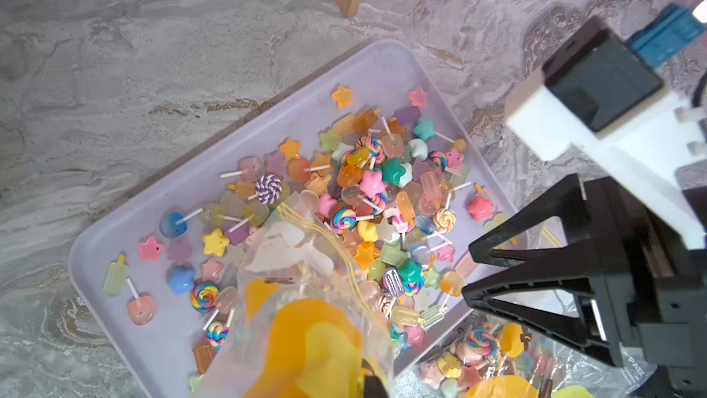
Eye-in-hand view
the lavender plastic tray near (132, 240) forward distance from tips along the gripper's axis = 18.2 centimeters
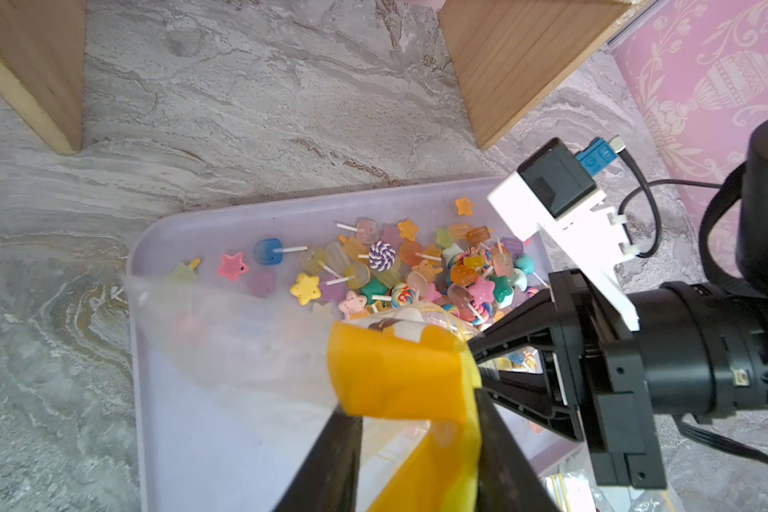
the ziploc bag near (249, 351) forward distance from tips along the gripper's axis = 11.8 centimeters
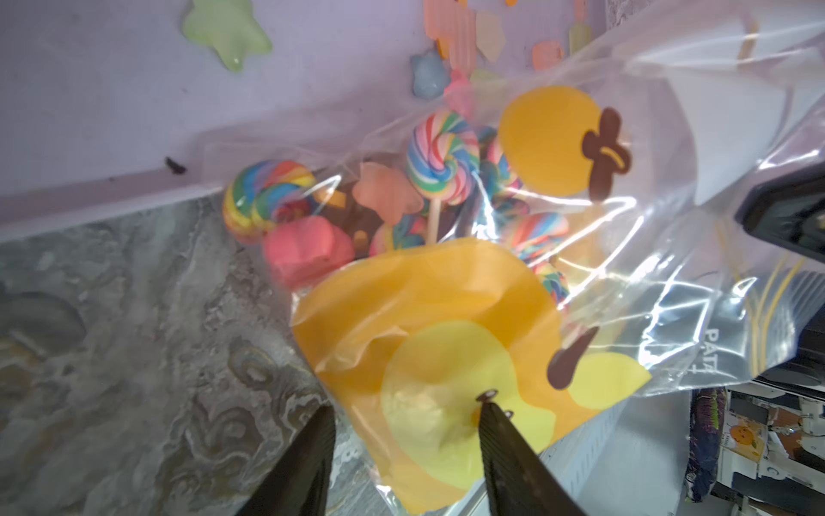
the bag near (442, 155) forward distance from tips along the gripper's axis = 1.7 centimeters
